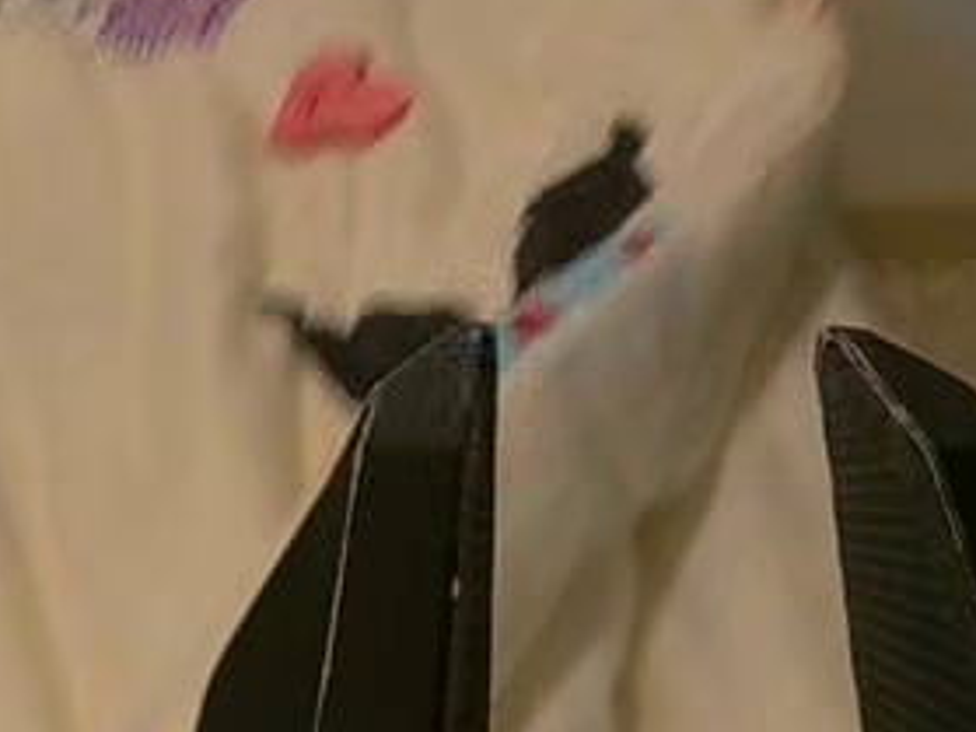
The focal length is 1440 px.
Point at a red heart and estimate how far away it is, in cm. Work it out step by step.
Position in the image: (344, 106)
Opposite edges: (285, 101), (414, 101)
Size in the image = 414 - 285 = 129 px
Physical size: about 6.1 cm
Depth = focal length * physical size / size in the image = 1440 * 6.1 / 129 = 68.1 cm
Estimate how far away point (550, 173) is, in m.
0.593
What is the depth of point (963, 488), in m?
0.086
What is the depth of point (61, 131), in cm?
65.6
